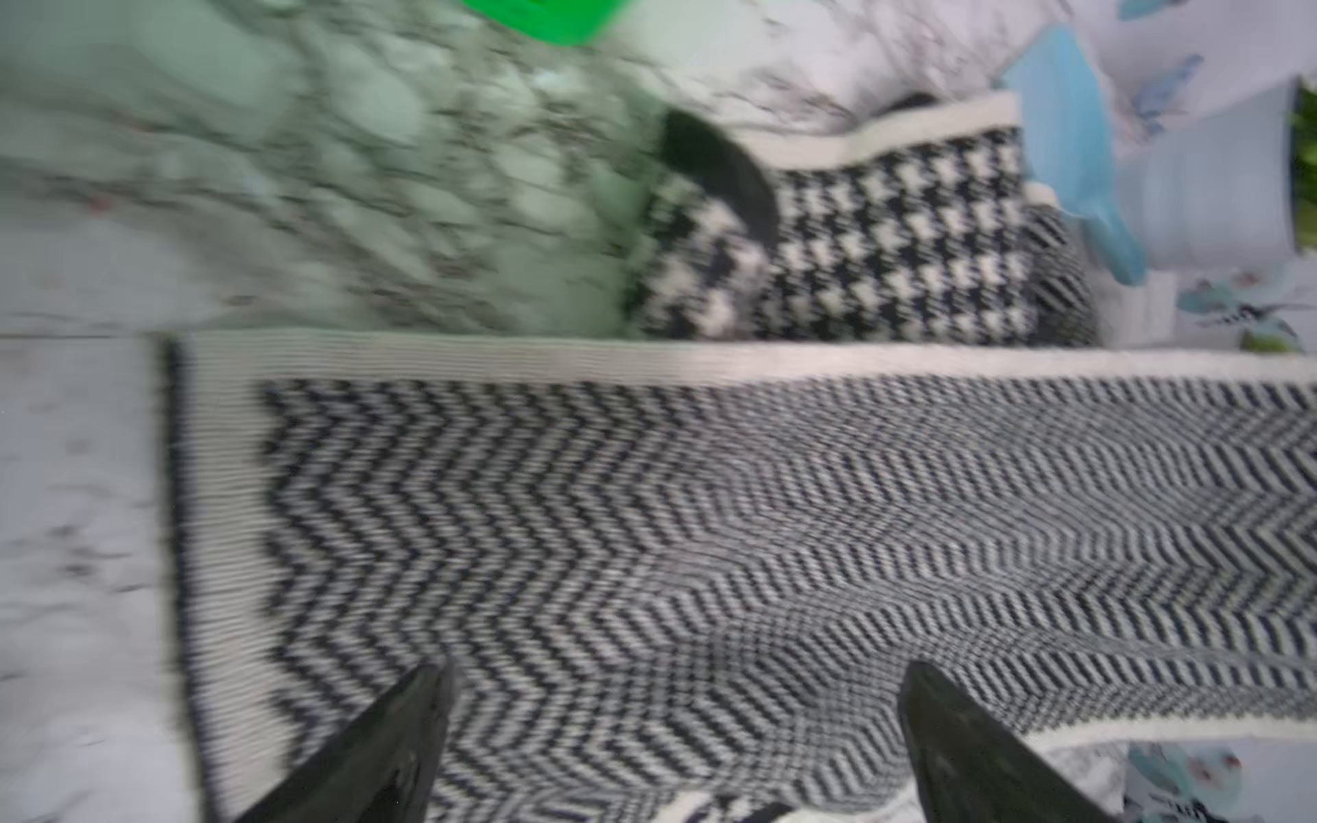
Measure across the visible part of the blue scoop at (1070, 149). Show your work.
Actual size ≈ 19.9 cm
Edge pixels: (1033, 41), (1115, 278)
Apparent size = √((1115 - 1033)² + (278 - 41)²) = 251 px
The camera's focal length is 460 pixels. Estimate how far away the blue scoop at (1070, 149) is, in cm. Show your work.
Depth = focal length × actual size / apparent size = 460 × 19.9 / 251 = 36.5 cm
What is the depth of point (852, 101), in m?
0.260
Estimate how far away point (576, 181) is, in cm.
18.2
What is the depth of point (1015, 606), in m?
0.217
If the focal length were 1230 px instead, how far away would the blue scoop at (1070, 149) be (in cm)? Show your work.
Depth = focal length × actual size / apparent size = 1230 × 19.9 / 251 = 97.5 cm
